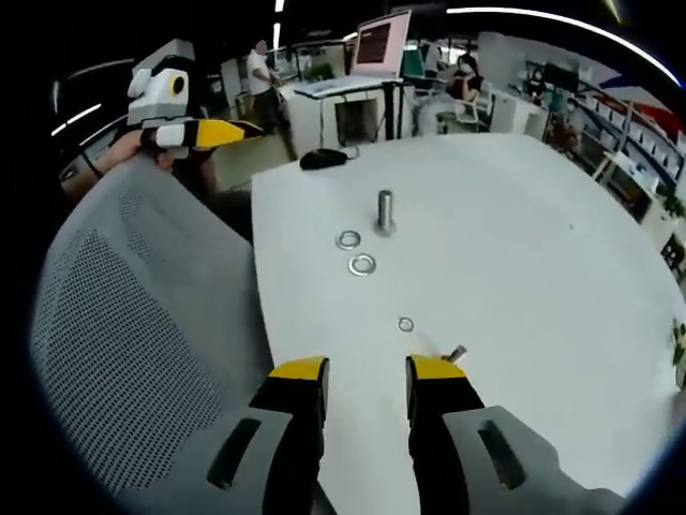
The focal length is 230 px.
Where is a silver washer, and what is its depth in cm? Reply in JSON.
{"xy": [360, 265], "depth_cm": 29.7}
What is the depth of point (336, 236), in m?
0.337
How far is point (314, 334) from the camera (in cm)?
23.7
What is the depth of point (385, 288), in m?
0.272
